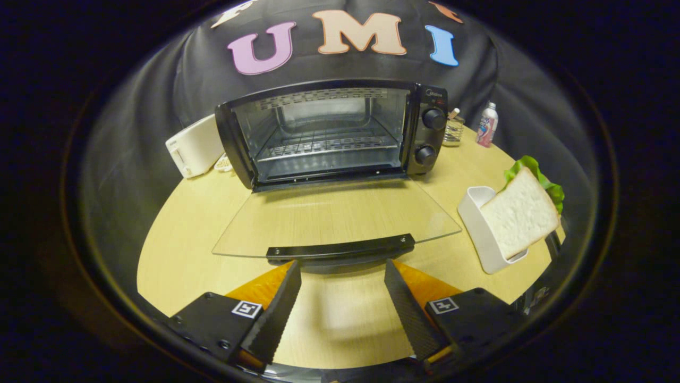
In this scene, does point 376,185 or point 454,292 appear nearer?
point 454,292

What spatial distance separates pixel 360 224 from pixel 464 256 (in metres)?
0.171

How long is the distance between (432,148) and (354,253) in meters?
0.234

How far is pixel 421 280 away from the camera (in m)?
0.101

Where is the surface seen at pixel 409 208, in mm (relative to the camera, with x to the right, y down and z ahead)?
(106, 20, 267)

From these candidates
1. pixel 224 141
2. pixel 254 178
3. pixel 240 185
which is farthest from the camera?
pixel 240 185

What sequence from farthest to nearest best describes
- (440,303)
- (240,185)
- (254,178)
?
(240,185) > (254,178) > (440,303)

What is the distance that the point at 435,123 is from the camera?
209 mm

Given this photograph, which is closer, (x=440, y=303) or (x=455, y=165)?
(x=440, y=303)

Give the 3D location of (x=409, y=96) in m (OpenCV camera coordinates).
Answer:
(0.093, -0.165, 0.194)

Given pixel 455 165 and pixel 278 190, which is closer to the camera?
pixel 278 190

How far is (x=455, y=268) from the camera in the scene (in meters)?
0.187

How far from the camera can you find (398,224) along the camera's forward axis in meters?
0.248

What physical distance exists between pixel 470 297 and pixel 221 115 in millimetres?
330

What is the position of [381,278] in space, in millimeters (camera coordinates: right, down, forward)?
(46, 114, 191)

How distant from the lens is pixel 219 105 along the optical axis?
15.9 cm

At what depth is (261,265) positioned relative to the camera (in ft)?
0.676

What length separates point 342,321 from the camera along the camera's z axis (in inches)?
6.02

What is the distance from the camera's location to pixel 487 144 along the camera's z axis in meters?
0.438

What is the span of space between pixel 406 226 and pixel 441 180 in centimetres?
15.8

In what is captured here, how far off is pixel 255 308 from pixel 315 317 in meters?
0.135

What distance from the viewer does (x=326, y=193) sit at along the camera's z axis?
0.298m

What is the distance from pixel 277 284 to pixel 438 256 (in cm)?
20.7
